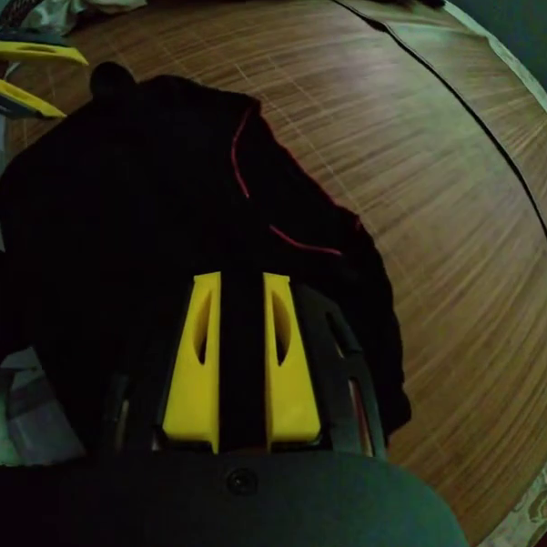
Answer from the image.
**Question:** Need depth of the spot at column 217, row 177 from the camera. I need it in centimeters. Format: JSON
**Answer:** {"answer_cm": 24.7}

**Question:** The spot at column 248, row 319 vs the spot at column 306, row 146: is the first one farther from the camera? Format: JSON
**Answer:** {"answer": false}

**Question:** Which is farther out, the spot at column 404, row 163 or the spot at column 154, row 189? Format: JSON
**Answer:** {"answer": "spot at column 404, row 163"}

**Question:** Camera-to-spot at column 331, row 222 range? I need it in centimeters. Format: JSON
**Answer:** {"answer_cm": 24.5}

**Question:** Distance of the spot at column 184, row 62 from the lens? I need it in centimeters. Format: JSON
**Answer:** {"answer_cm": 28.0}

